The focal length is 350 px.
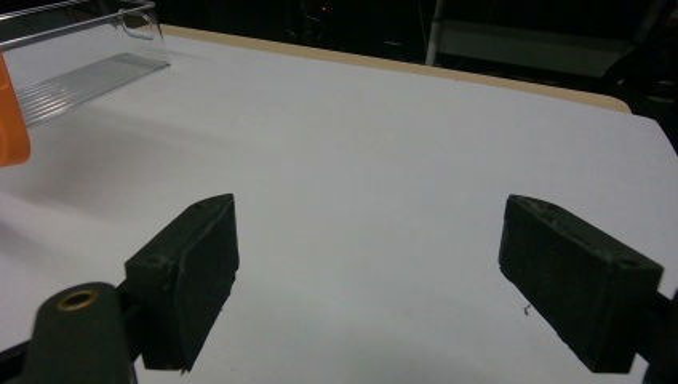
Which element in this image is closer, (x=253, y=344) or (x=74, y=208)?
(x=253, y=344)

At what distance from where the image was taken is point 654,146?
0.307 metres

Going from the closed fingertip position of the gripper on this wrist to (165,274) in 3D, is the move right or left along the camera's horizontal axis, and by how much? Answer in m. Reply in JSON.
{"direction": "left", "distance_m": 0.040}

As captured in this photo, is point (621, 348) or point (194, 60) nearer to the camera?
point (621, 348)

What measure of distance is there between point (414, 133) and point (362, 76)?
0.459 feet

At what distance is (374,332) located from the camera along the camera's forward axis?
0.177m

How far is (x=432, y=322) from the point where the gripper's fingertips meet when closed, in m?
0.100

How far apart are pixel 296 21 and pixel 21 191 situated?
1.793 meters

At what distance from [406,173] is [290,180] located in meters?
0.093

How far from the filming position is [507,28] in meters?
1.462

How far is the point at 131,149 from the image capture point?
0.303 metres

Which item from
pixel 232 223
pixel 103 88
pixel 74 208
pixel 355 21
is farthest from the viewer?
pixel 355 21

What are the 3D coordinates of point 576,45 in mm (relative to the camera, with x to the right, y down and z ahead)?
(968, -595, 1395)

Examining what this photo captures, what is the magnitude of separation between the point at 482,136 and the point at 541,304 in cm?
26.4

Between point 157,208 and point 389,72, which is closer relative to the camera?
point 157,208

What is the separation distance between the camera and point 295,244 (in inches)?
8.72

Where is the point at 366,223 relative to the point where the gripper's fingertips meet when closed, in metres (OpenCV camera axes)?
(0.011, 0.013, 0.123)

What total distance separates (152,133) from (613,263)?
0.349 meters

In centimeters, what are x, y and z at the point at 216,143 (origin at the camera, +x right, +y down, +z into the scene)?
(-10.8, -4.4, 31.1)

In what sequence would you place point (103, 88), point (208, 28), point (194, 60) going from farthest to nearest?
point (208, 28)
point (194, 60)
point (103, 88)

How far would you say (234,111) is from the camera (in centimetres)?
35.6

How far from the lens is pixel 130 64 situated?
0.444 meters

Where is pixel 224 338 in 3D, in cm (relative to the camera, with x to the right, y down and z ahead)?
(-5.7, 7.4, 17.4)

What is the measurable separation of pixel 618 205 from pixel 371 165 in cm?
18.2

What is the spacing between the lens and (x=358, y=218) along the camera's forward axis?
0.239 meters

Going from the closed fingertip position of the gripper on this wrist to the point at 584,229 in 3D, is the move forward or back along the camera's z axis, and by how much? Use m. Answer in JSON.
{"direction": "back", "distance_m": 0.037}

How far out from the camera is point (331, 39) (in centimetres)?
198.0
